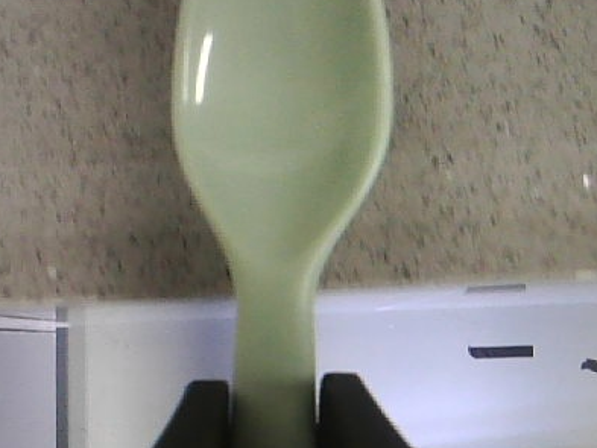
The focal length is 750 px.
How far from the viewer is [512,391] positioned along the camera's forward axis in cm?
97.0

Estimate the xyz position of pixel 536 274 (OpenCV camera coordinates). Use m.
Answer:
(0.084, 0.018, 0.268)

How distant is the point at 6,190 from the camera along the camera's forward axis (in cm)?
25.8

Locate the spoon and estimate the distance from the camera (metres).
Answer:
(280, 75), 0.133 metres

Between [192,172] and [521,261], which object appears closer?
[192,172]

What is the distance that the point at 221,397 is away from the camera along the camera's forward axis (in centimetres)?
10.7

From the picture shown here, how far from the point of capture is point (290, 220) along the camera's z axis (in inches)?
4.88

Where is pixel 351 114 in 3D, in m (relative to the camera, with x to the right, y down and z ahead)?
(0.009, -0.019, 0.130)

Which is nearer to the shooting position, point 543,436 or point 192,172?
point 192,172

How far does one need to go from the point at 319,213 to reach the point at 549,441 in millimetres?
995

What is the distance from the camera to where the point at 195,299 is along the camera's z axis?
0.259 meters

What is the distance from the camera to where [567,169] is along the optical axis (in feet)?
0.896

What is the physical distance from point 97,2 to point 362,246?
13.2 centimetres

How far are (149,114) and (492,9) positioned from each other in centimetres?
13.2

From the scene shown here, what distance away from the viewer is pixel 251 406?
0.362 feet

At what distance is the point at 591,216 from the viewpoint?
27.0 centimetres

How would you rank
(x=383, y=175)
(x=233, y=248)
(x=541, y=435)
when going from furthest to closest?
(x=541, y=435)
(x=383, y=175)
(x=233, y=248)

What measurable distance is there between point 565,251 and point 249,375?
186 millimetres
